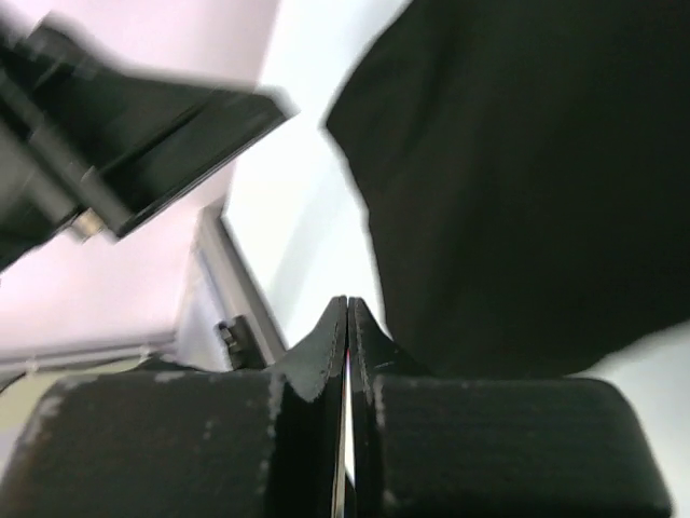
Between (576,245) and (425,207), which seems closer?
(576,245)

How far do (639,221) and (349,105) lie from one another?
22.3 cm

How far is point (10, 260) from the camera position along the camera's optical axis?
20.4 centimetres

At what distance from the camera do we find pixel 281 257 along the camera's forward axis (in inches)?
17.96

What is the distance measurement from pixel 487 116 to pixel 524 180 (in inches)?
1.68

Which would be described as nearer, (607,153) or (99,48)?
(607,153)

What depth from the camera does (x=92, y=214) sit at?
19.0cm

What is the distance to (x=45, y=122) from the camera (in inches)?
6.76

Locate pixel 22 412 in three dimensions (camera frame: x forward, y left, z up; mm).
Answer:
(596, 482, -241)

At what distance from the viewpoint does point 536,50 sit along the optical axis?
0.209 m

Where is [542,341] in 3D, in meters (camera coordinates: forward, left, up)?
(0.215, -0.099, -0.048)

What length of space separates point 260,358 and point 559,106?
0.406 metres

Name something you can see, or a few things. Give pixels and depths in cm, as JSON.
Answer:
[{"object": "black cloth", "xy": [518, 183], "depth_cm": 22.0}]

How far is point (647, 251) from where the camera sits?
17.6cm

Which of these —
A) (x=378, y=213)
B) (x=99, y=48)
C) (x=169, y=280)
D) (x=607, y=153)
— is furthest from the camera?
(x=169, y=280)

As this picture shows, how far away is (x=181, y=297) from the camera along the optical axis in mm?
723

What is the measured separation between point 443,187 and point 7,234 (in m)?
0.229

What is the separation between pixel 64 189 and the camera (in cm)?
18.2
